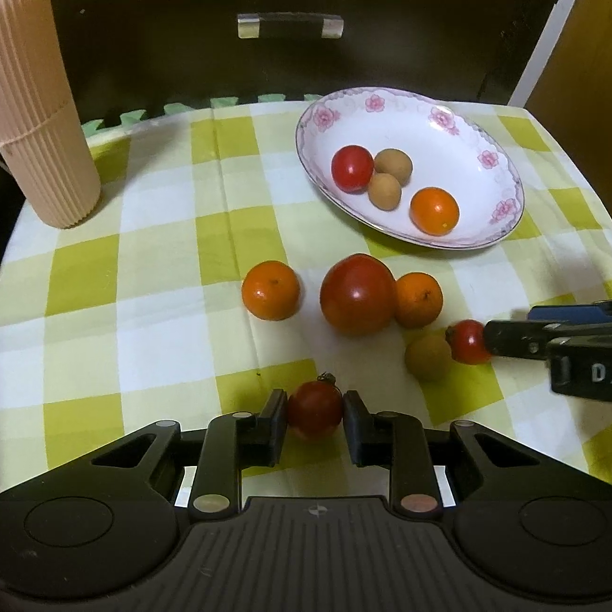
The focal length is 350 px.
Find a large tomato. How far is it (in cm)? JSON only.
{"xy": [358, 290], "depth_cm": 17.7}
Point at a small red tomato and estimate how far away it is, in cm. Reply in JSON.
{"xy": [350, 162], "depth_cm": 22.1}
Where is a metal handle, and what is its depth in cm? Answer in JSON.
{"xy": [251, 24], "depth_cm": 20.8}
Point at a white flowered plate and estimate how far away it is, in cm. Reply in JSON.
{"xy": [453, 156], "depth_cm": 27.3}
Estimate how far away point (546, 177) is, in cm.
29.5
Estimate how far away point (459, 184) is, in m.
0.260
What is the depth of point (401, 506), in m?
0.061
